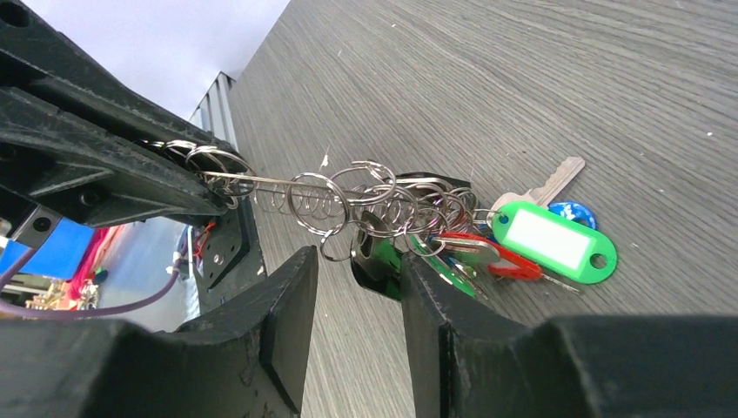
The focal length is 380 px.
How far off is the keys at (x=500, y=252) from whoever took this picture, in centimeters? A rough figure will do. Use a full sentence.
The estimated depth of the keys at (x=500, y=252) from the camera is 16 cm.

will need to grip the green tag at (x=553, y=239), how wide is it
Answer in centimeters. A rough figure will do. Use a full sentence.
The green tag at (x=553, y=239) measures 2 cm across.

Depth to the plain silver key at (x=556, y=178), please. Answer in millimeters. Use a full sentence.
From where the picture was taken, the plain silver key at (x=556, y=178) is about 170 mm away.

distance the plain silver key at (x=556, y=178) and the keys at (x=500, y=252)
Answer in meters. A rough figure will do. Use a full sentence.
The Euclidean distance from the plain silver key at (x=556, y=178) to the keys at (x=500, y=252) measures 0.05 m.

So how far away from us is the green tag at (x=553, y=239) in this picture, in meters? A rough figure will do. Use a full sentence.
The green tag at (x=553, y=239) appears at a camera distance of 0.15 m.

